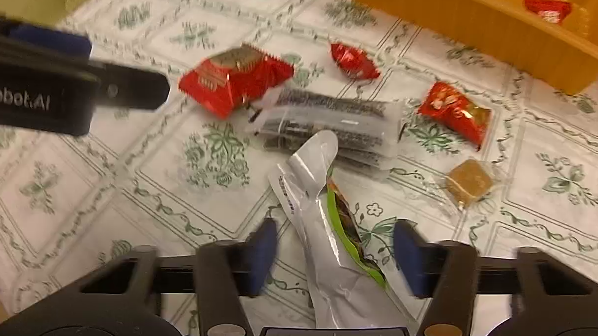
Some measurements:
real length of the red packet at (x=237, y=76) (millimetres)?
It's about 56 mm long.
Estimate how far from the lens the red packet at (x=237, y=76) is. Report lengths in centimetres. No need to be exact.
That's 22 cm.
